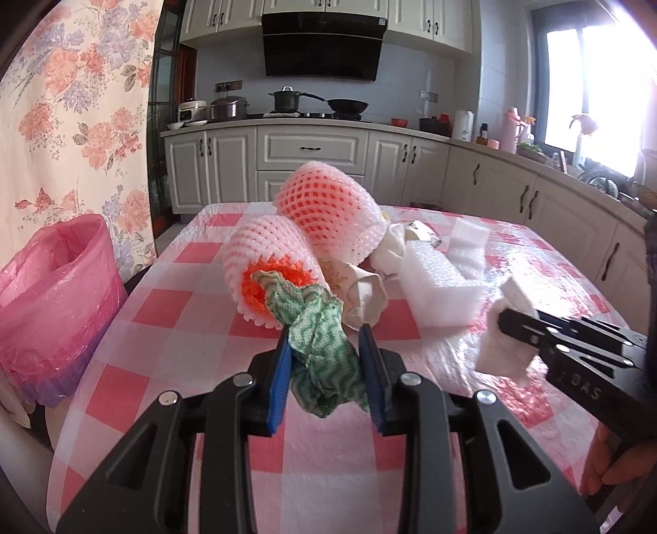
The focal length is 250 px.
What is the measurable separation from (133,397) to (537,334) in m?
0.293

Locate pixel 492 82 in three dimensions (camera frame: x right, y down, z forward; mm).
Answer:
(1253, -1426, 1201)

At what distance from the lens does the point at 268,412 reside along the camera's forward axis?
65 millimetres

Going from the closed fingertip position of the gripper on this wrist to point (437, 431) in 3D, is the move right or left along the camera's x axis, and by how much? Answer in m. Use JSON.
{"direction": "right", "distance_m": 0.029}

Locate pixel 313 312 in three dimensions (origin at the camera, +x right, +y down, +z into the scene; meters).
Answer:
(-0.007, 0.021, 0.124)

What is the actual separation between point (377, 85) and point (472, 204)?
1297 mm

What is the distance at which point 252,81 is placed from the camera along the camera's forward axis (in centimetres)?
165.2

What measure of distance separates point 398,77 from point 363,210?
2.205 metres

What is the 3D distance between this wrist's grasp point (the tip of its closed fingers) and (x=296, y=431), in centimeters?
7.3

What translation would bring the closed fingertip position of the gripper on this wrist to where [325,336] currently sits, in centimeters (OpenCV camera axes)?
(-0.1, -0.5, -1.7)

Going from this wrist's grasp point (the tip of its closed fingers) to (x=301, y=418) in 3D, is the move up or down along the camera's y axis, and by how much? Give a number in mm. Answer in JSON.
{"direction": "down", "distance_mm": 64}

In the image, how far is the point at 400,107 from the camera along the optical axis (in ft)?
5.772

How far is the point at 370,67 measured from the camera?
149.4cm

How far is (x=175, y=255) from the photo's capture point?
30.8 centimetres

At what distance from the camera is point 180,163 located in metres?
1.548

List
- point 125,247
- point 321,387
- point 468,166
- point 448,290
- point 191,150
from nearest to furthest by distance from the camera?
point 321,387
point 448,290
point 125,247
point 468,166
point 191,150

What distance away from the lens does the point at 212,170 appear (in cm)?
159.4

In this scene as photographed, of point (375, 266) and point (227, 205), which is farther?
point (227, 205)

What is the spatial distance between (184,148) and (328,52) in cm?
130.5

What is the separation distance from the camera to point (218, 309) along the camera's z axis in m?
0.230

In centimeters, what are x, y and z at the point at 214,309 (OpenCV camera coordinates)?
(-11.0, 3.8, 22.9)

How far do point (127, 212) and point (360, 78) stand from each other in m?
1.929

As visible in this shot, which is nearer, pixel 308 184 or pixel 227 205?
pixel 308 184

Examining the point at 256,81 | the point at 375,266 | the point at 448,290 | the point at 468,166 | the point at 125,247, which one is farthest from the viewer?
the point at 256,81

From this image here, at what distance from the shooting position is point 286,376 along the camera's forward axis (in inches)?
3.74

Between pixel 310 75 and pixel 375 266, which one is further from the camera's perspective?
pixel 310 75

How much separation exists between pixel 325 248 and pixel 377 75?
7.100 feet
